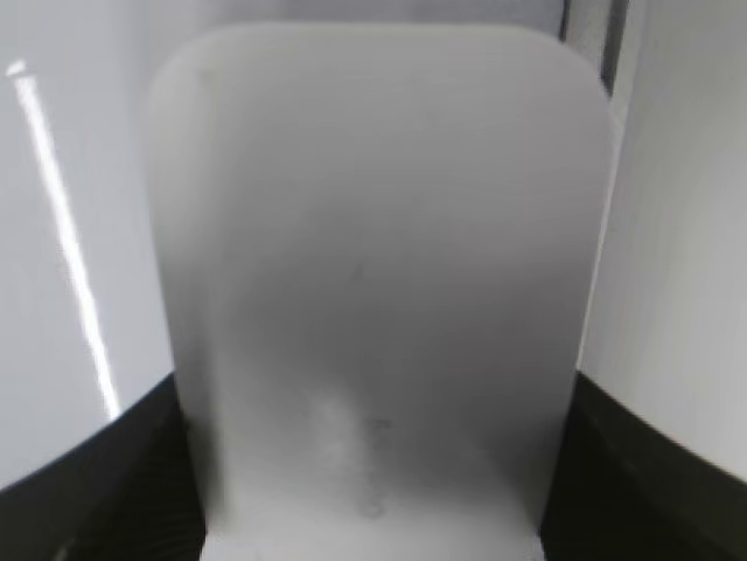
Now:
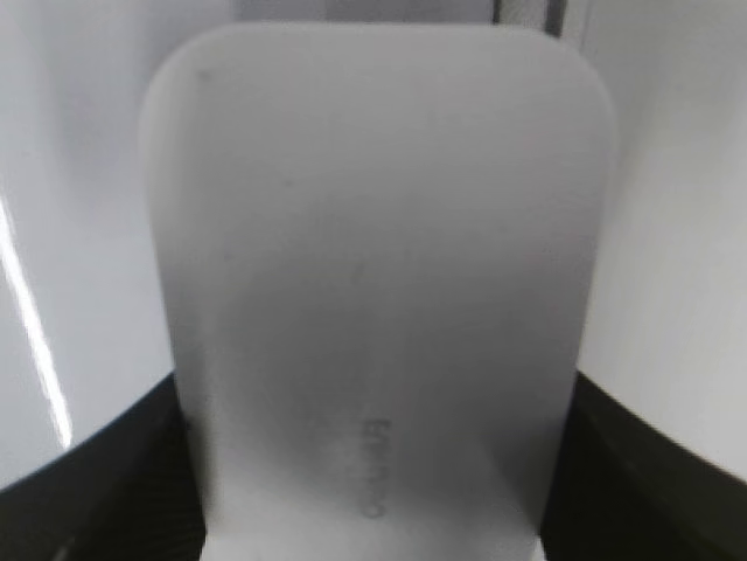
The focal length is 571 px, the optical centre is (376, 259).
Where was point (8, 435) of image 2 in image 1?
[125, 393]
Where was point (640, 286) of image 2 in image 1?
[696, 259]
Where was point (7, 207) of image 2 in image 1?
[140, 188]
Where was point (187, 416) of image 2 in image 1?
on the gripper
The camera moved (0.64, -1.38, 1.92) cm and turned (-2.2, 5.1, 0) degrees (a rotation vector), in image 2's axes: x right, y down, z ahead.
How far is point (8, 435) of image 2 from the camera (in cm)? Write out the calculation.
Same point in image 1: (125, 393)
Lens distortion: small
Corrected for the turn = (125, 393) rotated by (2.2, -5.1, 0) degrees = (64, 375)
Shift in y = 375 − 435 = -60 px
Pixels from centre = 375 − 259 = 116 px
Depth = (focal length × move down − pixels from centre × move ahead) ÷ shift = (571 × (-1.38) − 116 × 1.92) ÷ (-60) = (-787.98 − 222.72) ÷ (-60) = -1010.7 ÷ (-60) = 16.8 cm
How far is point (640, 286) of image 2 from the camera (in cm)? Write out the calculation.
Same point in image 1: (696, 259)
Lens distortion: small
Corrected for the turn = (696, 259) rotated by (2.2, -5.1, 0) degrees = (632, 238)
Shift in y = 238 − 286 = -48 px
Pixels from centre = 238 − 259 = -21 px
Depth = (focal length × move down − pixels from centre × move ahead) ÷ shift = (571 × (-1.38) − (-21) × 1.92) ÷ (-48) = (-787.98 − (-40.32)) ÷ (-48) = -747.66 ÷ (-48) = 15.6 cm
